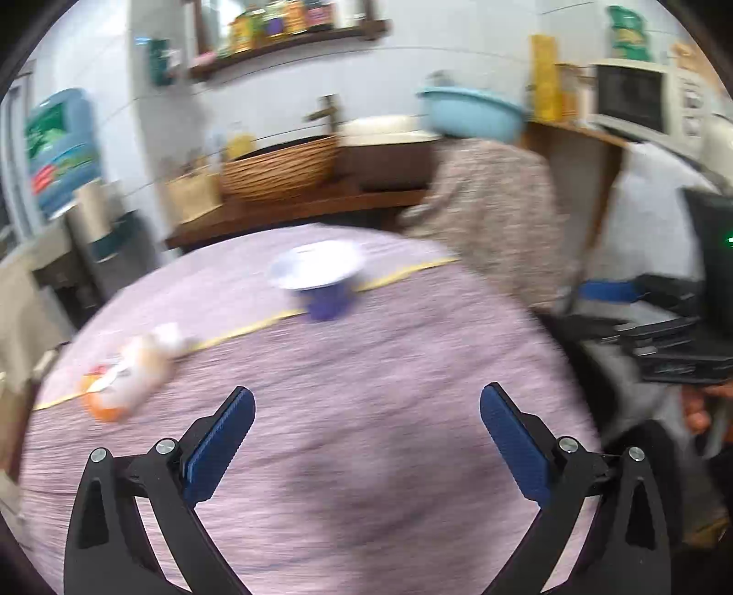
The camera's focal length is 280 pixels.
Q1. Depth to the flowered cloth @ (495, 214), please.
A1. 0.667 m

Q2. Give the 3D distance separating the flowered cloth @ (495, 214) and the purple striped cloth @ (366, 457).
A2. 0.690 m

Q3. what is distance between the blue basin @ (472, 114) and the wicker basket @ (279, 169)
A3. 0.526 m

